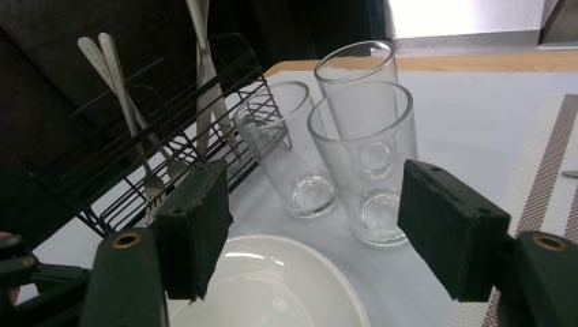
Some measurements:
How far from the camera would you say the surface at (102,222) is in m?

0.260

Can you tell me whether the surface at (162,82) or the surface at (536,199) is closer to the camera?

surface at (536,199)

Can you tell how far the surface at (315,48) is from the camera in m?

1.510

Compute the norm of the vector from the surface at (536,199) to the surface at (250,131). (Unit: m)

0.208

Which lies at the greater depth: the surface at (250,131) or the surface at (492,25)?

surface at (492,25)

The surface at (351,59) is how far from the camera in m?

0.251

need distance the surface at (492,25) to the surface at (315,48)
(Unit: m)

0.883

